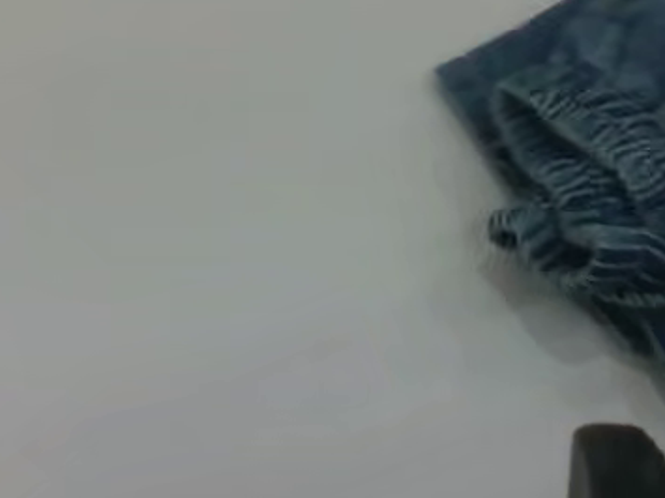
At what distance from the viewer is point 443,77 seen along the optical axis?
0.50 m

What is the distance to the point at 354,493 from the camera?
39.6 cm

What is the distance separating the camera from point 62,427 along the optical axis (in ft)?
1.37

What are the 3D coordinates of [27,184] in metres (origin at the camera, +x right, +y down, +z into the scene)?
(-0.127, -0.027, 0.482)

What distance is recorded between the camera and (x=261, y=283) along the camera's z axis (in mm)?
448

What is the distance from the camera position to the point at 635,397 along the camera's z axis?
16.29 inches

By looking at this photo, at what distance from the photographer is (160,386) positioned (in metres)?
0.42

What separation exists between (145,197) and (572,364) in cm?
18.5

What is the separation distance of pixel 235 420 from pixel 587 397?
128 mm

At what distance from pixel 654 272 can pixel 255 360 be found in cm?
14.9

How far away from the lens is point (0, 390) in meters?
0.43

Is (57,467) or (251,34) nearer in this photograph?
(57,467)

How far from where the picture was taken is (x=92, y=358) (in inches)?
17.00

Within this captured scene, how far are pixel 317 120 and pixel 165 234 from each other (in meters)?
0.09

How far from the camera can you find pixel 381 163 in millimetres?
481

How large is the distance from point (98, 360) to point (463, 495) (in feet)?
0.47

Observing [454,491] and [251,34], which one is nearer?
[454,491]

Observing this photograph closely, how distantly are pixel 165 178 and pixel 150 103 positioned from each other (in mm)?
44

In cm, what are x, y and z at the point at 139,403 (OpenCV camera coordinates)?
(-7.0, 5.6, 42.1)

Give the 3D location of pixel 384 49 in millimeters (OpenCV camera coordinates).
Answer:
(24, -91, 519)
